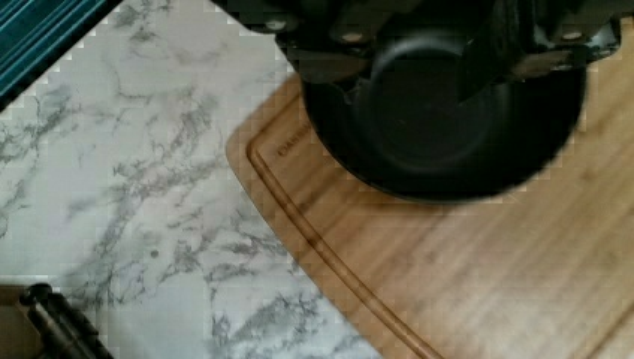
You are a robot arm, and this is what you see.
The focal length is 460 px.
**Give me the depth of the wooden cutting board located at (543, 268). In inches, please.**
12.1

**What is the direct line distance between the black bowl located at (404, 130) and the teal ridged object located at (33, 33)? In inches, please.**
13.6

